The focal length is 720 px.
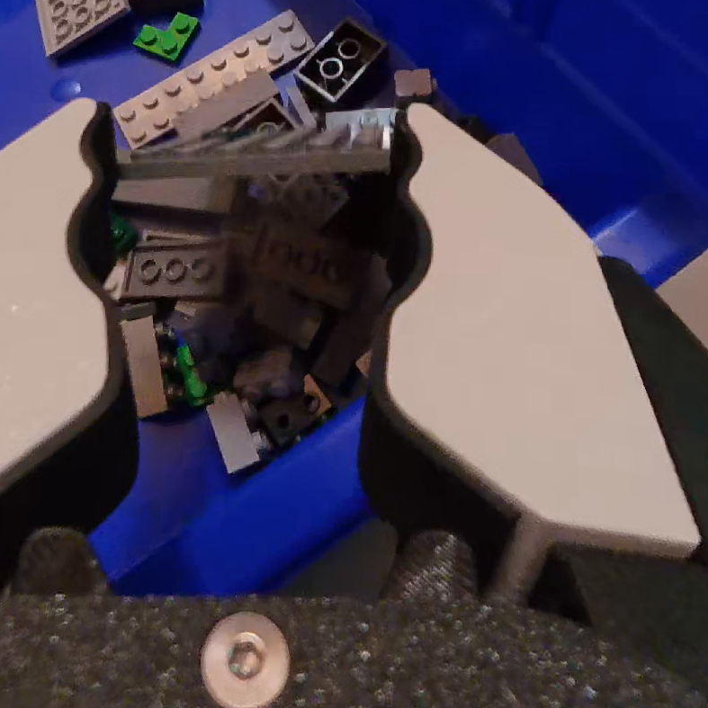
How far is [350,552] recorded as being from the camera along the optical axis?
0.194 m

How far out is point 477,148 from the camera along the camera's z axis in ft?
0.364

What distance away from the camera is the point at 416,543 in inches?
2.68

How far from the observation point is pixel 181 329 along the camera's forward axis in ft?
0.652

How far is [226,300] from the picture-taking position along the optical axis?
0.619ft

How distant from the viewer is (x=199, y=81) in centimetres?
20.3

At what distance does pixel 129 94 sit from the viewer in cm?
21.0

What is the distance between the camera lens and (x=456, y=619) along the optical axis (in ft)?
0.196

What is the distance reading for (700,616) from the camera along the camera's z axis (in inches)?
2.65
